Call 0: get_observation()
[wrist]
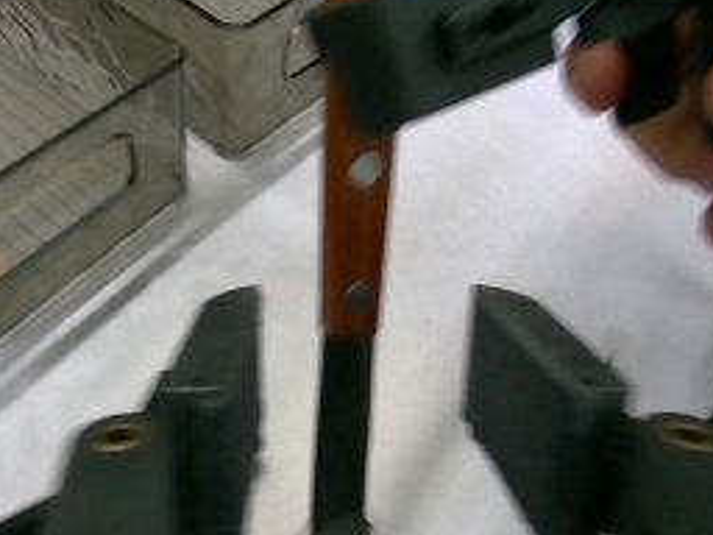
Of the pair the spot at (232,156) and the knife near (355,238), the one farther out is the spot at (232,156).
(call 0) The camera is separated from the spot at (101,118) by 8 in.
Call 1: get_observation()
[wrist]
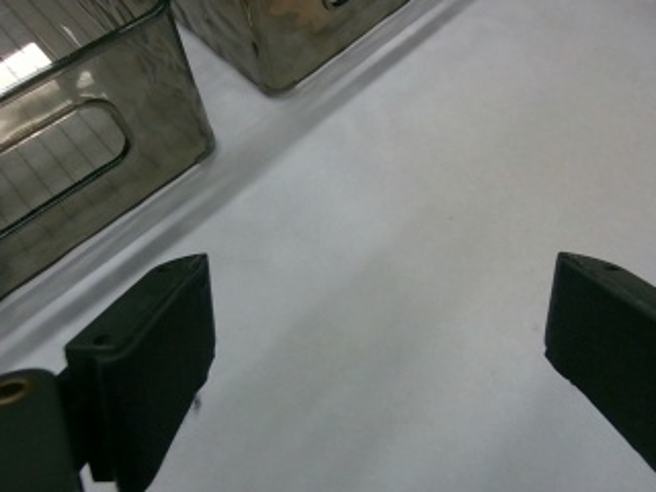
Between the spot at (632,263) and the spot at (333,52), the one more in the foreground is the spot at (632,263).
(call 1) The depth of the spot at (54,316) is 7 in.
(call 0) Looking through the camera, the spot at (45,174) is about 8 in away.
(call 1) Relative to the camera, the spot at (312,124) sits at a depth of 8 in.
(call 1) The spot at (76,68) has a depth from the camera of 5 in.
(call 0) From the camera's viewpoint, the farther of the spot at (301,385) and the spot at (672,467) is the spot at (301,385).
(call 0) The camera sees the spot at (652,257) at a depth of 13 in.
